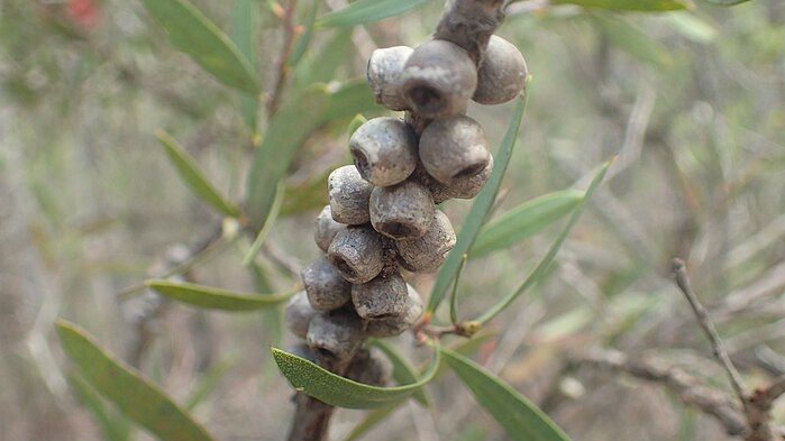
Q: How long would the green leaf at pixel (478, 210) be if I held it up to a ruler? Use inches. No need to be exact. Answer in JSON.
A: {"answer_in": 1}
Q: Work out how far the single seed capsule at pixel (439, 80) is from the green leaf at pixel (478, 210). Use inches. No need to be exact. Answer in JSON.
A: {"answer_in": 1}
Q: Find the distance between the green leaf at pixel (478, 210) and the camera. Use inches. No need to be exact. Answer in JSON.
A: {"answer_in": 4}
